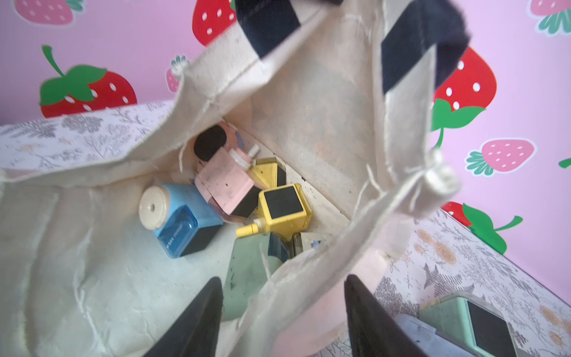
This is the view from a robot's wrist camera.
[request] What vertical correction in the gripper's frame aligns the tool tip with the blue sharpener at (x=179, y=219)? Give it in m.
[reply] 0.057 meters down
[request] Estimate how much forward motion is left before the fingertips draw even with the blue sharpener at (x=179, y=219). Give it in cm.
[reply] 12.0 centimeters
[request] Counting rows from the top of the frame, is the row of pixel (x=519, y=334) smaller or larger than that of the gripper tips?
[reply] larger
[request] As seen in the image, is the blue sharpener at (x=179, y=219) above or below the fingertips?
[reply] above
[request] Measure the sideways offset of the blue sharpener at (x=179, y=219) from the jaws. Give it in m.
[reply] 0.119 meters to the left
